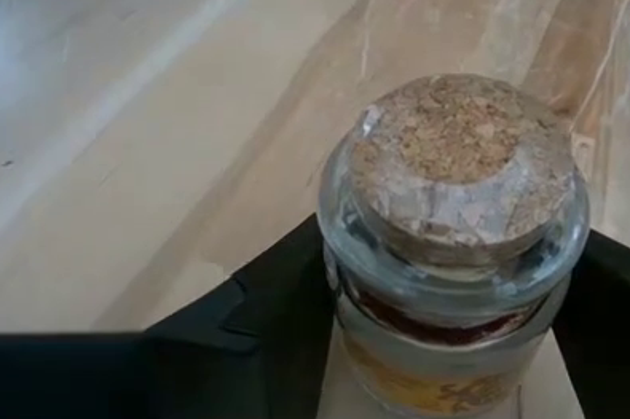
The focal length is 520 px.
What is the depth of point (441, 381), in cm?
8.3
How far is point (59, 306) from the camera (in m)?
0.11
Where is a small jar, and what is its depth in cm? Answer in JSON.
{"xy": [456, 203], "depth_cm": 6.6}
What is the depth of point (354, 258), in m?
0.07
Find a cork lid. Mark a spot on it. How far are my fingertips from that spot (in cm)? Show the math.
Where the fingertips would meet: pixel (429, 238), depth ~ 11.0 cm
Cork lid: pixel (460, 147), depth ~ 7.1 cm
Forward = object depth - fingertip depth = 7.1 - 11.0 = -3.9 cm
Right of the fingertips ~ 0.1 cm
Down from the fingertips ~ -1.9 cm
Total distance = sqrt(forward**2 + right**2 + down**2) = sqrt((-3.9)**2 + 0.1**2 + (-1.9)**2) = 4.3 cm
